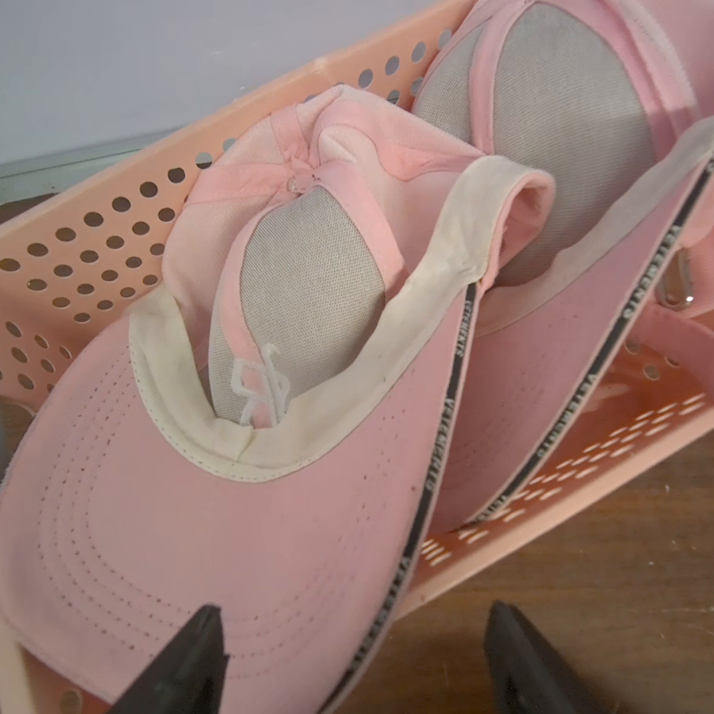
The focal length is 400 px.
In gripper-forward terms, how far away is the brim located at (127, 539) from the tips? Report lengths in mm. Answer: ~52 millimeters
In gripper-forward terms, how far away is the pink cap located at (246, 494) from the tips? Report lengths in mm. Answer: ~59 millimeters
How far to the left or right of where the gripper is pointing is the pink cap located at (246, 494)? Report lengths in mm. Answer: left by 39 millimeters
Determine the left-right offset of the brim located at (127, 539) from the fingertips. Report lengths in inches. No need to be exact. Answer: left by 3 inches
